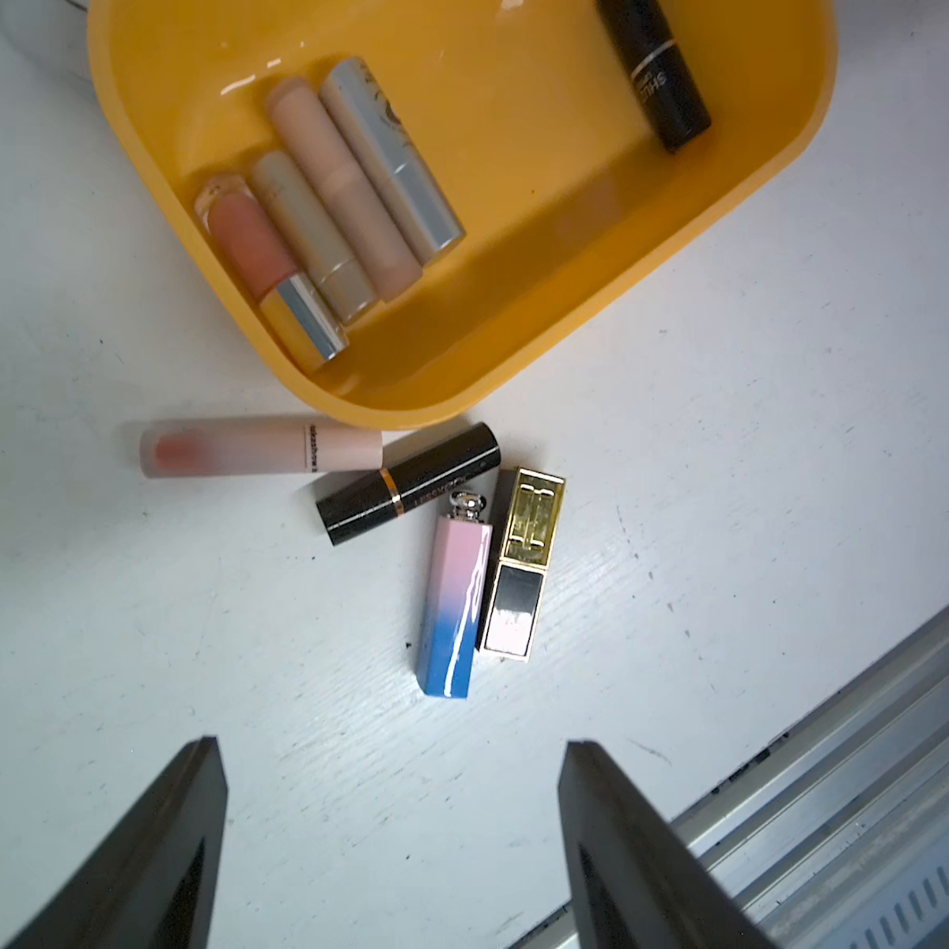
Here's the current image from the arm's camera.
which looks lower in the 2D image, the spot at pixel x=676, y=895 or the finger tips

the spot at pixel x=676, y=895

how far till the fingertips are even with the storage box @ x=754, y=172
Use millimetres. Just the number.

151

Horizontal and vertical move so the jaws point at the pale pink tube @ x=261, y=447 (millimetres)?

58 to the left / 1 up

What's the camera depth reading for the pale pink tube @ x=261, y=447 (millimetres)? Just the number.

207

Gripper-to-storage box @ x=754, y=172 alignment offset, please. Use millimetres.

122 to the right / 90 up

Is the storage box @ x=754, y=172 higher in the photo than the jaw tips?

yes

